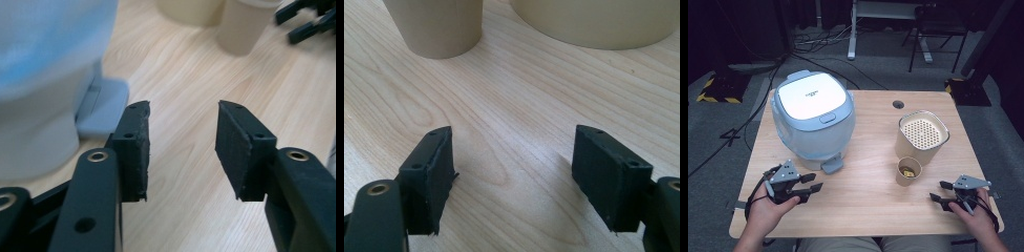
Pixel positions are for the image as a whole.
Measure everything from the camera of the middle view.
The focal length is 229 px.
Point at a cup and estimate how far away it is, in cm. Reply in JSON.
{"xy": [433, 26], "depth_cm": 12.6}
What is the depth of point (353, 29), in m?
0.164
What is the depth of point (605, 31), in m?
0.139
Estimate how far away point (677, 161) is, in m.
0.110
